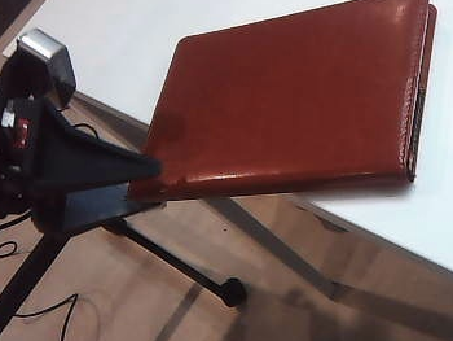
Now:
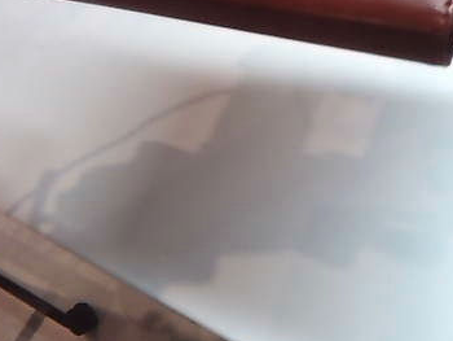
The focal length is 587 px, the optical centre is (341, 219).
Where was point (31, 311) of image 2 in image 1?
[190, 284]
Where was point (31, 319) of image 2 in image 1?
[190, 292]
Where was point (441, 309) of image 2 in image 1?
out of view
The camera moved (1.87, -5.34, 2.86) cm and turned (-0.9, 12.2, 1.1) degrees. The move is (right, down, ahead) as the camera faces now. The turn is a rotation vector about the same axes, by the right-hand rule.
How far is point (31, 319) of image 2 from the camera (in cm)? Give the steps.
Same point in image 1: (190, 292)
Lens distortion: small
Without the rotation = (190, 292) rotated by (0.9, -12.2, -1.1) degrees = (49, 293)
Disparity in y = 293 - 319 = -26 px
Pixels from centre = 293 - 219 = 74 px
Depth = (focal length · move down - pixels from centre · move ahead) / disparity = (587 · (-5.34) - 74 · 2.86) / (-26) = (-3134.58 - 211.64) / (-26) = -3346.22 / (-26) = 128.7 cm
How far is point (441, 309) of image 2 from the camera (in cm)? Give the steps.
Same point in image 1: out of view, so can't triangulate
Estimated depth ≈ 29.1 cm
